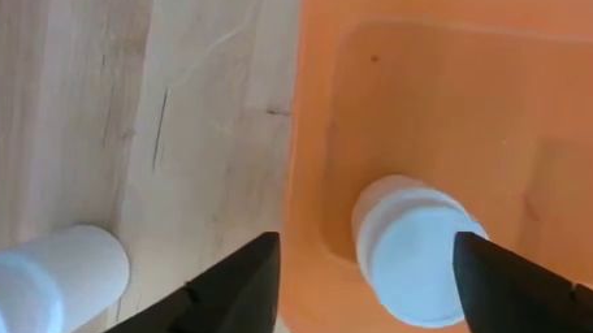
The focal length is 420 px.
How far from the camera would you say point (245, 185) is? Tell me briefly.
19.2 centimeters, roughly.
Let me know the depth of point (507, 56). Tell me briefly.
I'd say 17.9 centimeters.
checking depth order, point (536, 16) or point (533, 314) nearer the camera? Tell me briefly.
I'd say point (533, 314).
From this vantage point, how far off is point (189, 91)? Tell me briefly.
19.2 centimeters or so.
how far point (533, 314) from point (401, 181)
Tell me briefly.
Roughly 10.4 centimeters in a straight line.
need distance point (245, 185) to point (189, 91)
Tell me briefly.
Roughly 4.8 centimeters.
Find the depth of point (440, 74). Tell me briefly.
That's 18.2 centimeters.
depth from camera for point (401, 181)
Tell me briefly.
Maybe 16.9 centimeters.
